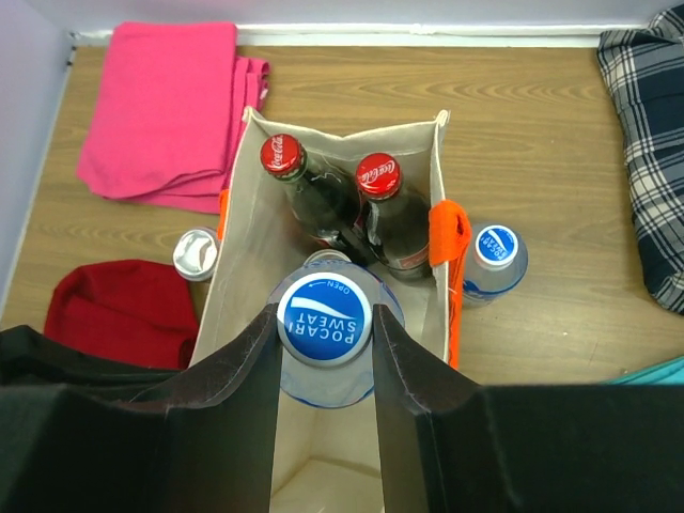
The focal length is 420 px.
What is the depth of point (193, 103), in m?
0.601
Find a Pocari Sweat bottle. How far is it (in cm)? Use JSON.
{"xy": [328, 296], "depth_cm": 12.8}
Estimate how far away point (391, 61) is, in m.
0.575
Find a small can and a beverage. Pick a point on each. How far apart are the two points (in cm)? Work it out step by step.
Small can: at (196, 253), depth ≈ 41.8 cm
Beverage: at (398, 214), depth ≈ 28.9 cm
Gap in the image plane ≈ 18.7 cm
Depth gap = 41.8 − 28.9 = 12.9 cm
Straight-line distance = √(gap in the image plane² + depth gap²) = √(18.7² + 12.9²) = 22.7 cm
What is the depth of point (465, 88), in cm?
54.4
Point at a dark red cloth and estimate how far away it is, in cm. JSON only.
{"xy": [124, 310], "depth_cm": 56.7}
